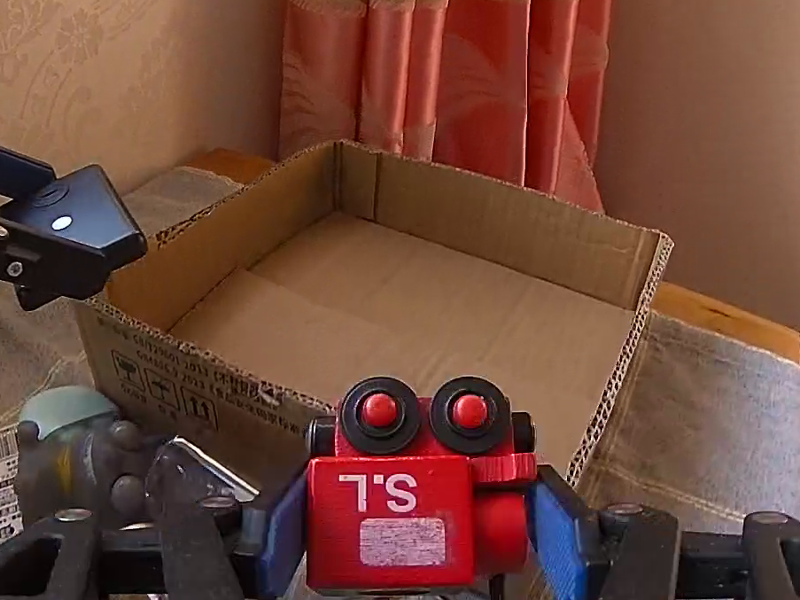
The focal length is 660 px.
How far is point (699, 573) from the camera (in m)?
0.084
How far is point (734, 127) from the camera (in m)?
0.978
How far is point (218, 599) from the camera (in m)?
0.069
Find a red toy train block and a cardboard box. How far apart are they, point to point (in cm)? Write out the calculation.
Red toy train block: at (417, 485), depth ≈ 11.9 cm
Cardboard box: at (353, 265), depth ≈ 45.0 cm
Offset across the image ≈ 8.3 cm
Depth offset = 45.0 - 11.9 = 33.1 cm
Straight-line distance = sqrt(offset across the image^2 + depth offset^2) = sqrt(8.3^2 + 33.1^2) = 34.1 cm
